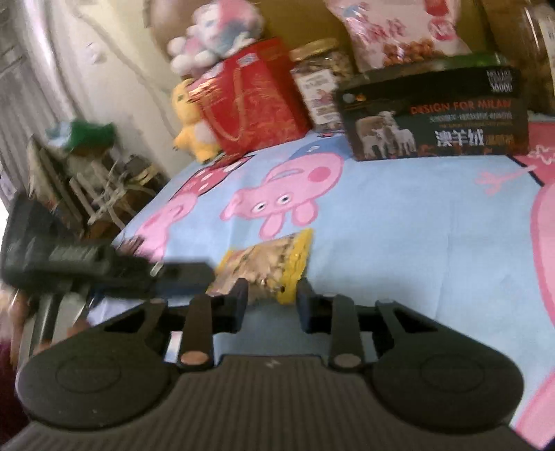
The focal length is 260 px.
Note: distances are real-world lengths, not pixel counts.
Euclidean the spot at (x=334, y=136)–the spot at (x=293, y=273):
300 mm
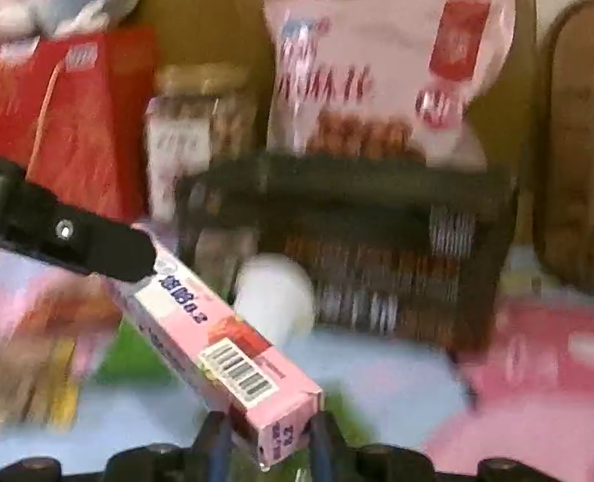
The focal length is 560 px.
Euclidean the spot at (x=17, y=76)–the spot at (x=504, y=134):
475 mm
